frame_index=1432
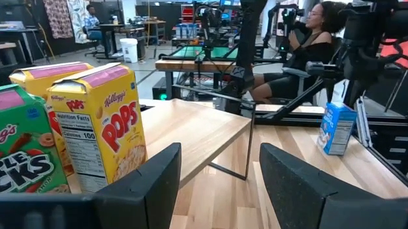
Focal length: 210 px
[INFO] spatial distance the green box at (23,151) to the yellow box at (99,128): 5 centimeters.
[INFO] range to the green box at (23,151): 15 centimeters.
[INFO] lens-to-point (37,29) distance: 397 centimeters.
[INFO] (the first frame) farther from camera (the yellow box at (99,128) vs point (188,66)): Point (188,66).
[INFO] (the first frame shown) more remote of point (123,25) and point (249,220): Point (123,25).
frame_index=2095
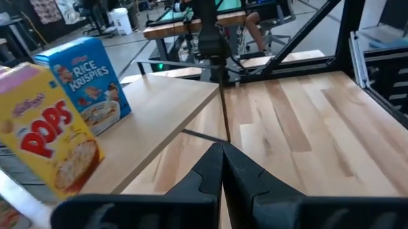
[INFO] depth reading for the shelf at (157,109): 34 centimeters.
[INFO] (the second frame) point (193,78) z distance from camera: 74 centimeters.
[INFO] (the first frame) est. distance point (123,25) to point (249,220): 558 centimeters.
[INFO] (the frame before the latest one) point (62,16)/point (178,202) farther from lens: Point (62,16).
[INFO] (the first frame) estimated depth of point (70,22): 452 centimeters.
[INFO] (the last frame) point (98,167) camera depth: 25 centimeters.
